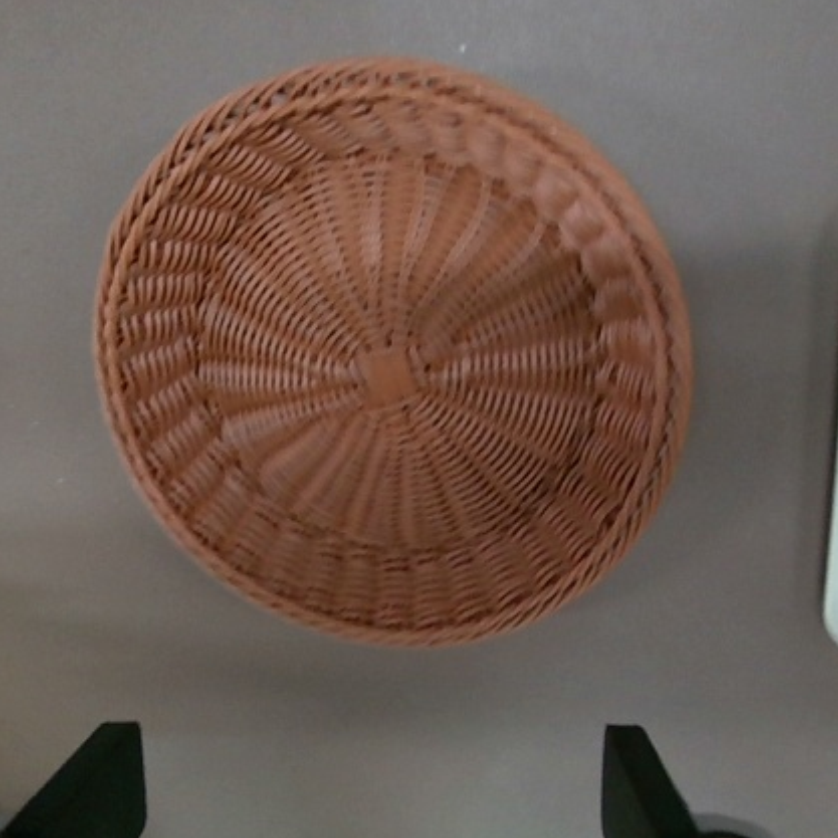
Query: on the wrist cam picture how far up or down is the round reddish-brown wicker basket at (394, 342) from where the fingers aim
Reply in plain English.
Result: About 8.4 cm up.
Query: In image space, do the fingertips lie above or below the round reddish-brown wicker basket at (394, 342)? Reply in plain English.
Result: The fingertips appear below the round reddish-brown wicker basket at (394, 342) in the frame.
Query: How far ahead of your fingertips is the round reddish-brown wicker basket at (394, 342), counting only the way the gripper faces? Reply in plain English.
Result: The round reddish-brown wicker basket at (394, 342) is 26.2 cm ahead.
